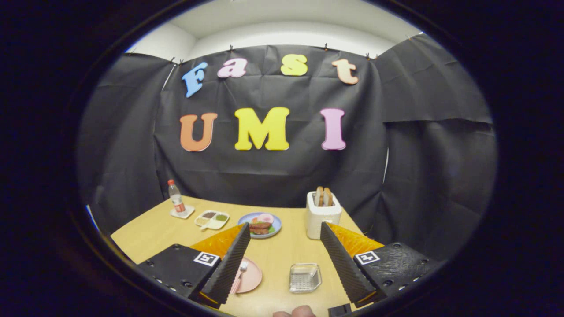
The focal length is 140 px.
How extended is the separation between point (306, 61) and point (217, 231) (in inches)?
54.01

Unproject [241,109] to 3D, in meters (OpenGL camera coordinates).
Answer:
(-0.305, 0.399, -0.871)

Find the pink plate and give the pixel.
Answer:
(251, 277)

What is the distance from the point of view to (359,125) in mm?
837

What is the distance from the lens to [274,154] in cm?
89.9

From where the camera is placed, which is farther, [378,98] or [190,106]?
[190,106]

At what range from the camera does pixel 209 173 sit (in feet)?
2.911

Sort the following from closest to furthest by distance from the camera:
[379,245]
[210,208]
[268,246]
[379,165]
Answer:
[379,245], [268,246], [210,208], [379,165]

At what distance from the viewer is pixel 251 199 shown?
905 mm

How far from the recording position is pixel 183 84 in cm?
80.6

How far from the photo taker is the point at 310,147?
0.884 meters

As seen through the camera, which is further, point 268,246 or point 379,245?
point 268,246

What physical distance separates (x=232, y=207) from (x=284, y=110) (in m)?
0.770

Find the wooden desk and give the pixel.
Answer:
(167,229)

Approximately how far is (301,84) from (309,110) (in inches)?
9.44

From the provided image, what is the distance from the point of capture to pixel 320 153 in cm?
88.3

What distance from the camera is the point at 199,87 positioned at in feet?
2.707

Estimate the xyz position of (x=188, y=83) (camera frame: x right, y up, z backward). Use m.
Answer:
(-0.847, 0.768, -0.809)

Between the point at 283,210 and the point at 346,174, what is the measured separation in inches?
19.28
